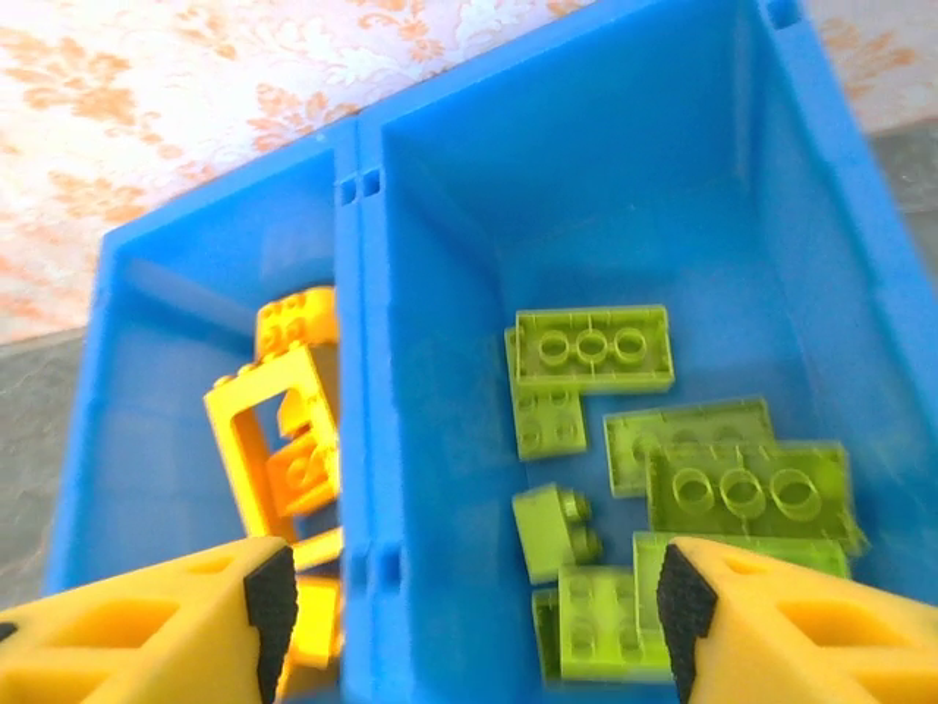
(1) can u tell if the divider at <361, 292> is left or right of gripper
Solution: left
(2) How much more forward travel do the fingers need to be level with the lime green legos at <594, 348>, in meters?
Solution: 0.153 m
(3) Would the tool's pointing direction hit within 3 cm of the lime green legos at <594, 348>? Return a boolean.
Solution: false
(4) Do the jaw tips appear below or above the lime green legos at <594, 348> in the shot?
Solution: below
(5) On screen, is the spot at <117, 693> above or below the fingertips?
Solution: below
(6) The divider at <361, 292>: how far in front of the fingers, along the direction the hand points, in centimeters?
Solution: 11.8 cm
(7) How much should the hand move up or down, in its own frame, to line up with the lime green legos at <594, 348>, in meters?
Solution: down 0.036 m
